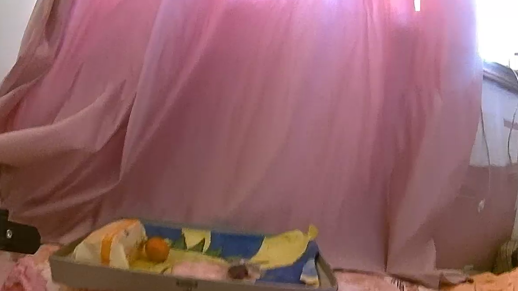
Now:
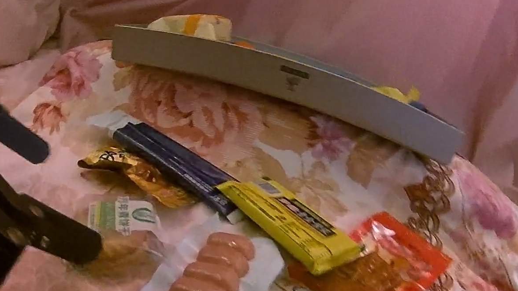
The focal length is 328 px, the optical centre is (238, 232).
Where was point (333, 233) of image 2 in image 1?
out of view
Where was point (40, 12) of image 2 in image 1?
out of view
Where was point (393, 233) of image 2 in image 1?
out of view
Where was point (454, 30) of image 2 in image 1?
[342, 149]
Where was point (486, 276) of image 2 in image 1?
out of view
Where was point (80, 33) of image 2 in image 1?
hidden
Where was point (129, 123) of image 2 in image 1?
out of view
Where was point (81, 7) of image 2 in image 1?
[19, 208]
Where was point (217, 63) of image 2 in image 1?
[130, 285]
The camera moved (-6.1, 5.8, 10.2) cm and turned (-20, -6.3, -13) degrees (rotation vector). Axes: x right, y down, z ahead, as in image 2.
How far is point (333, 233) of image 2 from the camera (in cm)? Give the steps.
Same point in image 1: out of view, so can't triangulate
Depth by eye ≈ 22.1 cm
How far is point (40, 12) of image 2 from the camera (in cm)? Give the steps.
Same point in image 1: out of view, so can't triangulate
Depth by eye ≈ 33.1 cm
